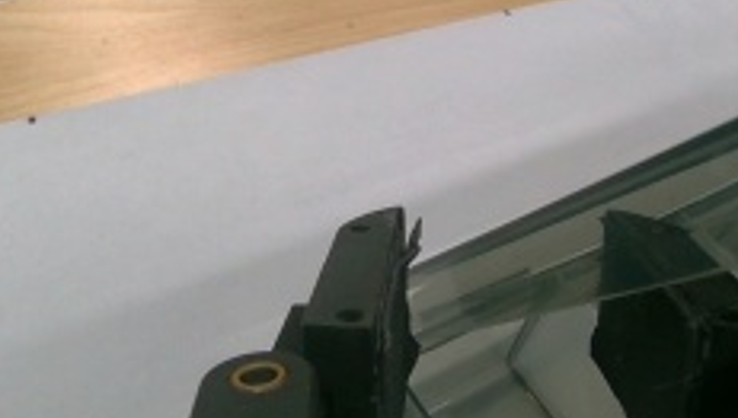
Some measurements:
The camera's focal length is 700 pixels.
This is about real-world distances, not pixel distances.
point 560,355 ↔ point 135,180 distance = 0.137 meters
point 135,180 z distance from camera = 0.221 meters
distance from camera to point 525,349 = 0.181 meters
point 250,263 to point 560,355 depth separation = 0.033 meters
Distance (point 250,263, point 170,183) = 0.039 meters
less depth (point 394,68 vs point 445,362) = point 445,362
